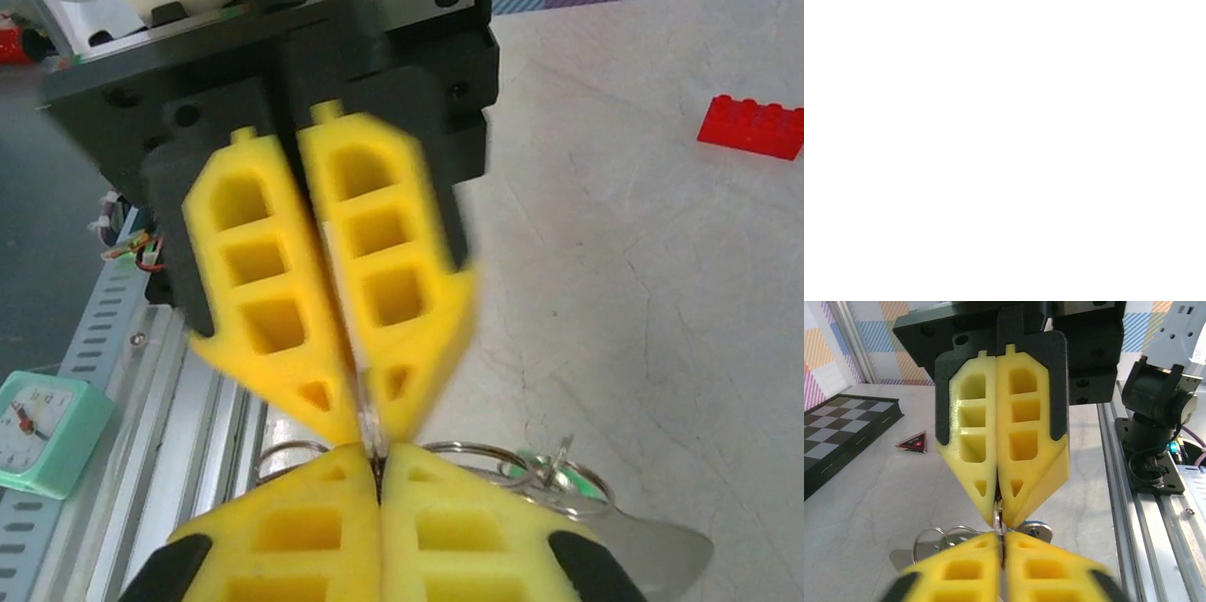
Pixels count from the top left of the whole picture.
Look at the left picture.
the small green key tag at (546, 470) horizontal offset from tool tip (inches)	right 3.4
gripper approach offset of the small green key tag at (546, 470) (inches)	5.3
